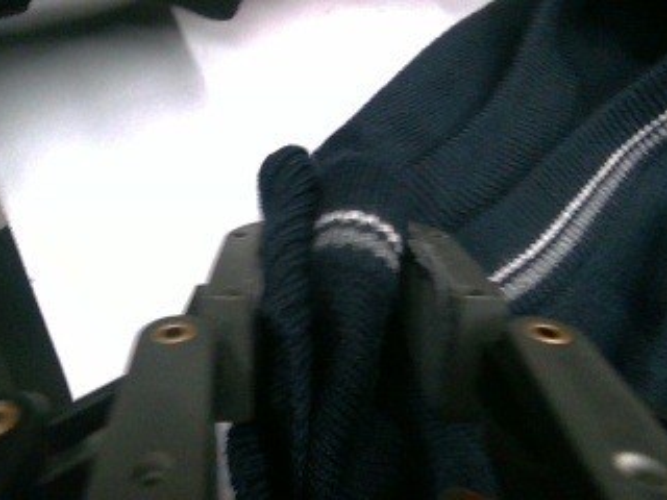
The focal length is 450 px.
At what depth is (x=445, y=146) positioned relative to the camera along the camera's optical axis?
129mm

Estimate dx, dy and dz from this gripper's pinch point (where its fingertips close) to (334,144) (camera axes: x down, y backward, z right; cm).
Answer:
(-3.5, -1.2, 0.0)

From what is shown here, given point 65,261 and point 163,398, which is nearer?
point 163,398

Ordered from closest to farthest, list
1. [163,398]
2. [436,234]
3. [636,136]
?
[163,398]
[436,234]
[636,136]

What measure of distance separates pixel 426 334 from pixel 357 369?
1.5 cm

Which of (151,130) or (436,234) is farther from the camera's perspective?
(151,130)

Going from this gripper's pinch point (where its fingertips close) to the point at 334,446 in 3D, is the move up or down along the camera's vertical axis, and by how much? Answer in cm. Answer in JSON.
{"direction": "down", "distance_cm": 3.1}

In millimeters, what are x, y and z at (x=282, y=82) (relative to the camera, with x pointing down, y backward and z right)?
(-57, -154, -18)

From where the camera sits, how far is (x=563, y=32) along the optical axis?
6.49 inches

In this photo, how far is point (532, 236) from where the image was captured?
0.112m

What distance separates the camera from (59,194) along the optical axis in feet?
0.398

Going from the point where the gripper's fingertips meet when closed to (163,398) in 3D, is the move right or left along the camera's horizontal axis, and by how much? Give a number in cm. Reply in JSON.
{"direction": "left", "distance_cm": 2.1}

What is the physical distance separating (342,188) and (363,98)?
69 mm

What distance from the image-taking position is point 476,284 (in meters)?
0.080

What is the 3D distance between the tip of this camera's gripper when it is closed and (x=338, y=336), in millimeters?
25

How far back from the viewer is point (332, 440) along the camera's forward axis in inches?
3.38

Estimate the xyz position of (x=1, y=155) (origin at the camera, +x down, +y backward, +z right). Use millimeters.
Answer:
(-27, -123, -96)

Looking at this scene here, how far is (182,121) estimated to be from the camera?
0.139 m

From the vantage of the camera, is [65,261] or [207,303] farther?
[65,261]

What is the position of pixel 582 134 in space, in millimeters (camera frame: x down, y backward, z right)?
(-32, -131, 69)

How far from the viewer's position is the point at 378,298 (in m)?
0.093

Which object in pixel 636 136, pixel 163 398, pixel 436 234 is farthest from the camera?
pixel 636 136

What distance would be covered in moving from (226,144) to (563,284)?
0.100 metres

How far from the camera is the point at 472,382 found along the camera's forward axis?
0.078 metres

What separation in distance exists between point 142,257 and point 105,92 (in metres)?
0.058

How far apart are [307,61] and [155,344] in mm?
126

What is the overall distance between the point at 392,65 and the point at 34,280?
0.449 ft
